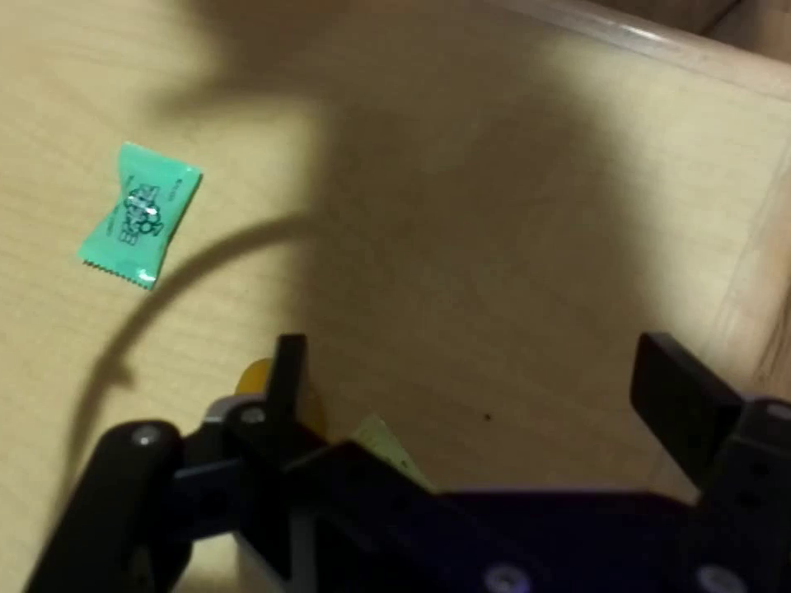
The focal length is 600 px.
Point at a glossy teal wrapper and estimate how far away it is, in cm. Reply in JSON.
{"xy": [142, 216], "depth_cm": 26.2}
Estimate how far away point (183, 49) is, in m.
0.292
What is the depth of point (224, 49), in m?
0.289
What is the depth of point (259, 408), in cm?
11.6
